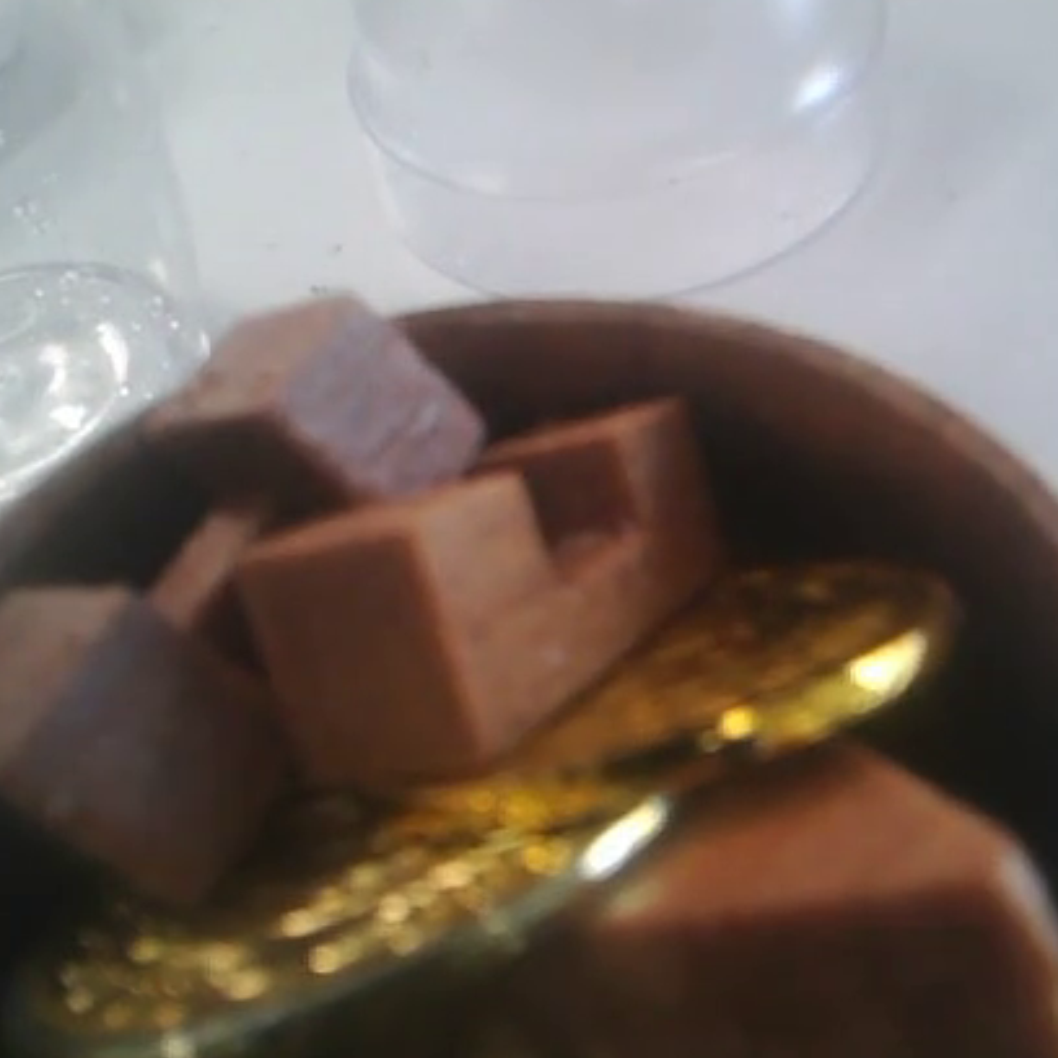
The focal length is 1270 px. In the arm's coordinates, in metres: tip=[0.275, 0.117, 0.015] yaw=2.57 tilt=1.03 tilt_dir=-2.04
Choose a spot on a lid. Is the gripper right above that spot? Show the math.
Lid: at (618, 105)
Going straight down, the gripper lands at: (631, 964)
Gap right in the image ≈ 0.004 m
Gap up in the image ≈ 0.118 m
Image right, in the arm's axes = (cos(yaw), sin(yaw)) = (cos(2.57), sin(2.57)) = (-0.841, 0.541)
Image up, in the arm's axes = (-sin(yaw), cos(yaw)) = (-0.541, -0.841)
Move = gap right * image right + gap up * image up = 0.004 * (-0.841, 0.541) + 0.118 * (-0.541, -0.841) = (-0.067, -0.097) m
New position = tip + move = (0.275, 0.117) + (-0.067, -0.097) = (0.208, 0.020) m
Distance to move = sqrt((-0.067)^2 + (-0.097)^2) = 0.118 m
Lined up (within 0.02 m)? 0.118 >= 0.02, so no
